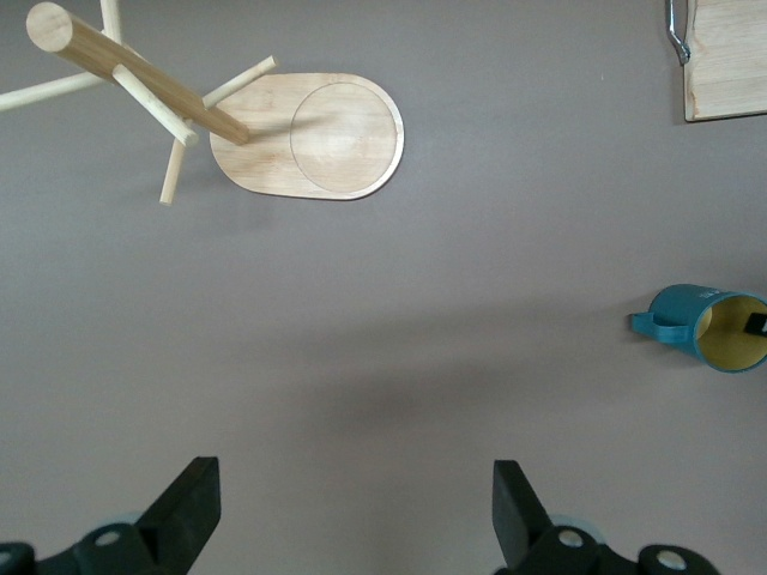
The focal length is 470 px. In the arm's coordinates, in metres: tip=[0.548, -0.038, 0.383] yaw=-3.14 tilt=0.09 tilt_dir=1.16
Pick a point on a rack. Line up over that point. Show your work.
Rack: at (306, 132)
Spot straight below the gripper: (390, 288)
Error right in the image: about -0.092 m
Error up in the image: about 0.178 m
Image right, in the arm's axes = (cos(yaw), sin(yaw)) = (cos(-3.14), sin(-3.14)) = (-1.000, -0.002)
Image up, in the arm's axes = (-sin(yaw), cos(yaw)) = (0.002, -1.000)
Move = error right * image right + error up * image up = -0.092 * (-1.000, -0.002) + 0.178 * (0.002, -1.000) = (0.092, -0.178) m
New position = tip + move = (0.548, -0.038) + (0.092, -0.178) = (0.640, -0.216) m
Distance to move = sqrt(0.092^2 + (-0.178)^2) = 0.200 m
Already lined up (within 0.02 m)? 0.200 >= 0.02, so no
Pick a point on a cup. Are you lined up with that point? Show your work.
Cup: at (688, 324)
Spot straight below the gripper: (390, 288)
Error right in the image: about 0.301 m
Error up in the image: about -0.026 m
Image right, in the arm's axes = (cos(yaw), sin(yaw)) = (cos(-3.14), sin(-3.14)) = (-1.000, -0.002)
Image up, in the arm's axes = (-sin(yaw), cos(yaw)) = (0.002, -1.000)
Move = error right * image right + error up * image up = 0.301 * (-1.000, -0.002) + (-0.026) * (0.002, -1.000) = (-0.301, 0.025) m
New position = tip + move = (0.548, -0.038) + (-0.301, 0.025) = (0.247, -0.013) m
Distance to move = sqrt((-0.301)^2 + 0.025^2) = 0.302 m
Lined up (within 0.02 m)? 0.302 >= 0.02, so no
